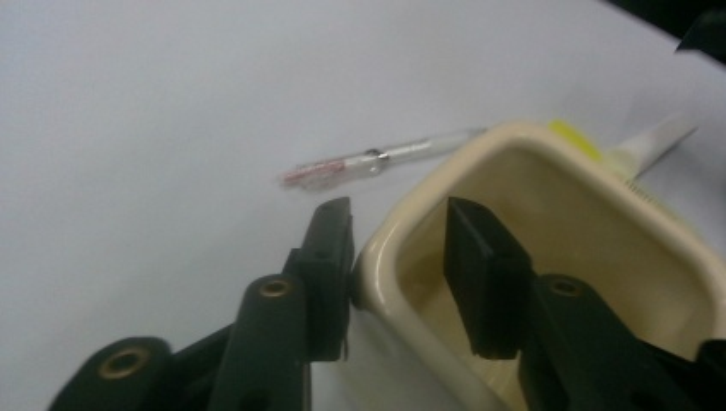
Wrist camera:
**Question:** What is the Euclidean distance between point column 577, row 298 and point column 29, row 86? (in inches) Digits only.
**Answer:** 11.3

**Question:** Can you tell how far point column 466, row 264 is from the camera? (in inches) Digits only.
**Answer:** 3.2

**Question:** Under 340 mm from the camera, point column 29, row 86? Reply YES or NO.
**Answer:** YES.

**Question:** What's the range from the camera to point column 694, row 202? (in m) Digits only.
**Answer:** 0.273

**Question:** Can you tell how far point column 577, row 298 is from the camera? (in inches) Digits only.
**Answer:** 2.5

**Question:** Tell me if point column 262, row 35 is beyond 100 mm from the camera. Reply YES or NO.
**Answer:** YES.

